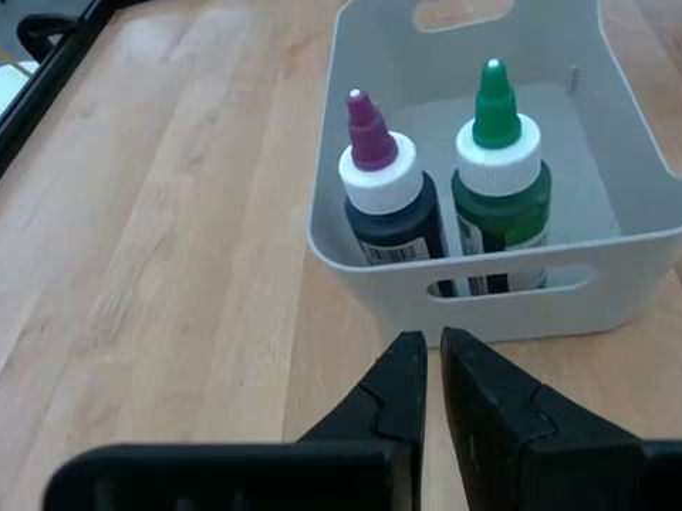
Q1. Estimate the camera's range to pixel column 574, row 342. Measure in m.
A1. approx. 0.203 m

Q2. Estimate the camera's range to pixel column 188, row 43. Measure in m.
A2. approx. 0.503 m

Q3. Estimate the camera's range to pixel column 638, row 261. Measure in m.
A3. approx. 0.145 m

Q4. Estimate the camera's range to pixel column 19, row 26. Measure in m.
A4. approx. 0.561 m

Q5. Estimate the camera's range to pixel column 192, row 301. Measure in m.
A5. approx. 0.288 m

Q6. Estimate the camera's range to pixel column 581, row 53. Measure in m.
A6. approx. 0.252 m

